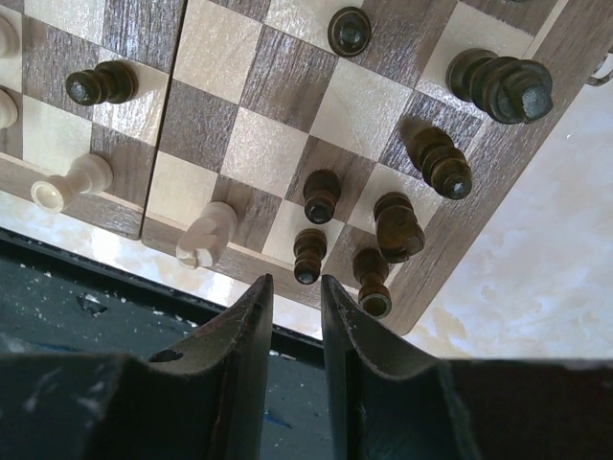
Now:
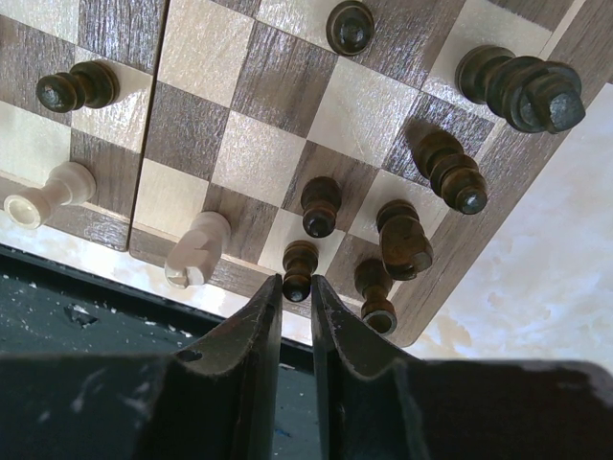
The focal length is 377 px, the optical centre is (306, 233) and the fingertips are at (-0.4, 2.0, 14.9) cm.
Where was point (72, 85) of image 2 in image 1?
[97, 81]
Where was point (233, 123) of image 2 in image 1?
[241, 118]
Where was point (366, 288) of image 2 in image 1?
[363, 275]
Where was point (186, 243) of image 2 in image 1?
[196, 229]
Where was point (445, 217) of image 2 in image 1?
[438, 208]
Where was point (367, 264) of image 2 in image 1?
[365, 253]
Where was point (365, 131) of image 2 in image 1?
[363, 127]
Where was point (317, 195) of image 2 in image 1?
[318, 185]
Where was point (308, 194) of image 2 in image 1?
[310, 184]
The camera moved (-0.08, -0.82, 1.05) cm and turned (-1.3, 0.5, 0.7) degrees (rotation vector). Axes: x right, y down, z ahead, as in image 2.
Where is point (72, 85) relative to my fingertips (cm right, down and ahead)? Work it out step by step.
In image 1: (97, 81)
Lens distortion: small
Corrected for the turn = (97, 81) rotated by (1.3, -0.5, -0.7) degrees = (89, 73)
Parallax in x = 89 - 72 = 17 px
Pixels from centre = 89 - 306 = -217 px
Depth = (focal length × move right - pixels from centre × move ahead) / parallax = (377 × (-0.08) - (-217) × 1.05) / 17 = (-30.16 - (-227.85)) / 17 = 197.69 / 17 = 11.6 cm
Right of the camera = (x - centre x) × depth / focal length = (72 - 306) × 11.6 / 377 = -7.2 cm
Down from the camera = (y - centre y) × depth / focal length = (85 - 233) × 11.6 / 377 = -4.6 cm
Offset = (right, down, depth) - fingertips = (-7.2, -4.6, 11.6) - (-0.4, 2.0, 14.9) = (-6.8, -6.6, -3.3) cm
If I closed now, would that point be between the fingertips? no
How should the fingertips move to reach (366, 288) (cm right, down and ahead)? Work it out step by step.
In image 1: (363, 275)
Lens distortion: small
Corrected for the turn = (363, 275) rotated by (1.3, -0.5, -0.7) degrees = (360, 266)
Parallax in y = 266 - 288 = -22 px
Pixels from centre = 266 - 233 = 33 px
Depth = (focal length × move down - pixels from centre × move ahead) / parallax = (377 × (-0.82) - 33 × 1.05) / (-22) = (-309.14 - 34.65) / (-22) = -343.79 / (-22) = 15.6 cm
Right of the camera = (x - centre x) × depth / focal length = (366 - 306) × 15.6 / 377 = 2.5 cm
Down from the camera = (y - centre y) × depth / focal length = (288 - 233) × 15.6 / 377 = 2.3 cm
Offset = (right, down, depth) - fingertips = (2.5, 2.3, 15.6) - (-0.4, 2.0, 14.9) = (2.9, 0.3, 0.7) cm
If I closed now, would that point be between the fingertips? maybe
